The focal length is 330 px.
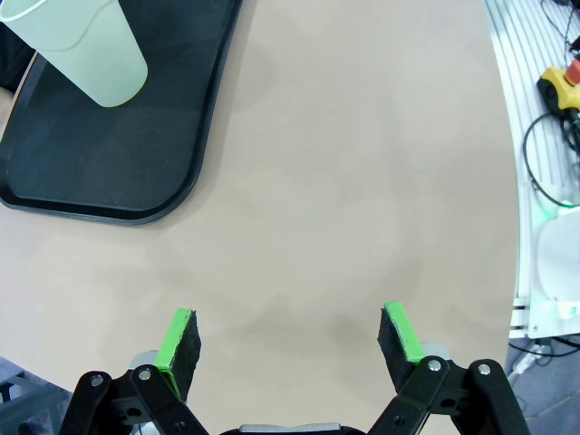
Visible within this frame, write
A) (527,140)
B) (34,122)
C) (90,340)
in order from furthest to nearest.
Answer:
(527,140) → (34,122) → (90,340)

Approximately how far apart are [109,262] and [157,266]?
1.91 inches

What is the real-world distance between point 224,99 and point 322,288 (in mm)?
191

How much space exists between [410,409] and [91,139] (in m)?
0.33

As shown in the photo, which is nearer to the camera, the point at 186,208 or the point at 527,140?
the point at 186,208

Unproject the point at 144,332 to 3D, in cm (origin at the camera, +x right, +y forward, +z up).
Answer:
(-12.3, 25.1, -9.2)

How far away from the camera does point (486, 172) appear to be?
278 millimetres

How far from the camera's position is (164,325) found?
0.828ft

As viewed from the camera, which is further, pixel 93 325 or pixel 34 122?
pixel 34 122

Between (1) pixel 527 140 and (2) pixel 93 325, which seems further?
(1) pixel 527 140

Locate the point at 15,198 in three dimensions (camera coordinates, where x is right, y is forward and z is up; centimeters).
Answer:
(-29.2, 26.4, 2.6)

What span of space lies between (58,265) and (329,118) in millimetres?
292

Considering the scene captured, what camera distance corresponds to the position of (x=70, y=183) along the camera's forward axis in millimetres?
269

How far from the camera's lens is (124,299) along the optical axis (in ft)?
0.84

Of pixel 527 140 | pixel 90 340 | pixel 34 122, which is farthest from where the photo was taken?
pixel 527 140

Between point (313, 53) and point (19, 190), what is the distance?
1.127 ft

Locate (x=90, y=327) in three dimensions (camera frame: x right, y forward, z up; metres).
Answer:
(-0.181, 0.250, -0.094)

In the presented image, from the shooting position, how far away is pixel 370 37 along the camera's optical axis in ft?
0.99

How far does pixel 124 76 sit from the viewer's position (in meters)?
0.25

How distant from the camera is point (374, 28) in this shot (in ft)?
1.00

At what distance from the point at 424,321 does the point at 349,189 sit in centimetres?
13.0

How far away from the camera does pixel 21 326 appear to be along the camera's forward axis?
0.25m

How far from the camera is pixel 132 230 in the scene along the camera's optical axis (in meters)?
0.27
